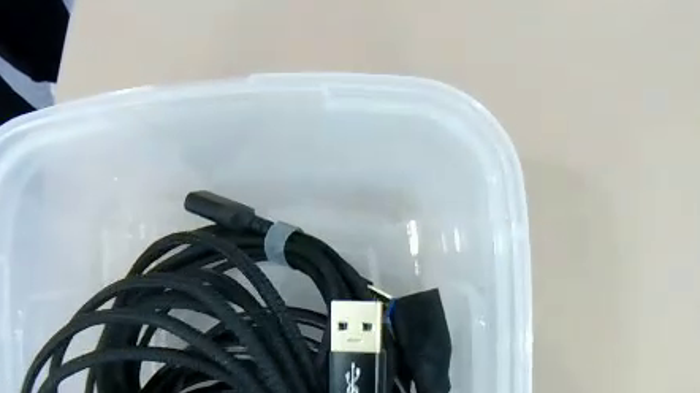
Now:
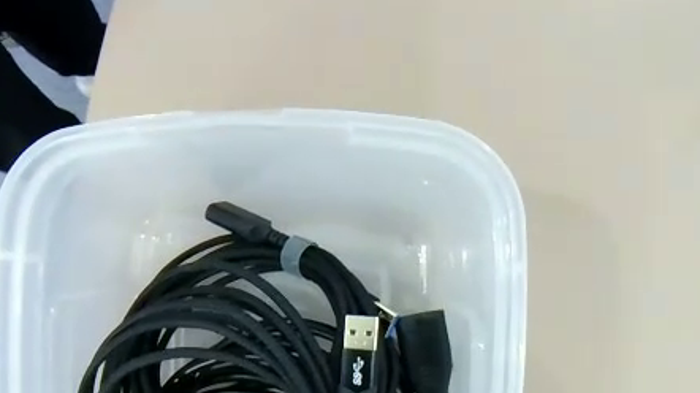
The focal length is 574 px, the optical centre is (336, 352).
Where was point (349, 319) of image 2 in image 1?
[337, 305]
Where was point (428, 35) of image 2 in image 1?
[405, 6]
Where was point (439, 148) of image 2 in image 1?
[426, 108]
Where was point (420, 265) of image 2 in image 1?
[411, 242]
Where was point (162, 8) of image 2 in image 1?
out of view
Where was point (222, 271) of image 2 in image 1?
[201, 264]
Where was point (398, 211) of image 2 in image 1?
[384, 187]
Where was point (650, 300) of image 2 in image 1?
[653, 270]
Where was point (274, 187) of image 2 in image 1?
[250, 167]
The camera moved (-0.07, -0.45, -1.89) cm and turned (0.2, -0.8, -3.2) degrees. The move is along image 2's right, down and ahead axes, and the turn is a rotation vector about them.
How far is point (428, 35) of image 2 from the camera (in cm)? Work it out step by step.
Match in image 1: (405, 6)
Lens distortion: too large to triangulate
Depth: about 29.3 cm
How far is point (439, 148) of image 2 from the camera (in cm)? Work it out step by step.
Match in image 1: (426, 108)
Lens distortion: too large to triangulate
Depth: about 18.9 cm
